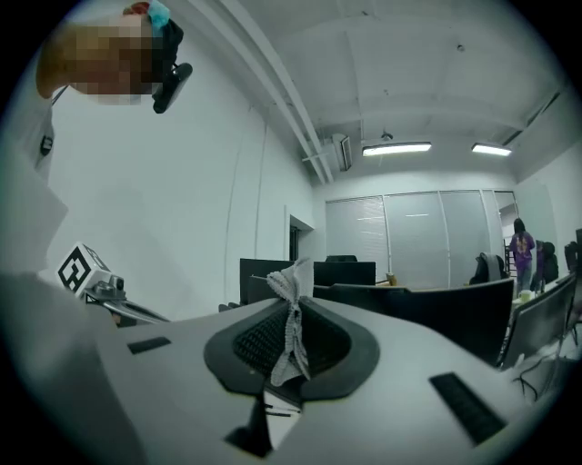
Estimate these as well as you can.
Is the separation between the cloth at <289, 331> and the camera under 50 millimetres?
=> no
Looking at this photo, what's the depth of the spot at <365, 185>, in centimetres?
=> 261 centimetres
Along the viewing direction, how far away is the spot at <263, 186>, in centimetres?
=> 138 centimetres
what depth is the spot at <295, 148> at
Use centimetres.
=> 231 centimetres
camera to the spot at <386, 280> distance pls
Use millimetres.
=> 2045 millimetres
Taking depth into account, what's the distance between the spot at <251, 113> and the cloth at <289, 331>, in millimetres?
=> 1851 millimetres
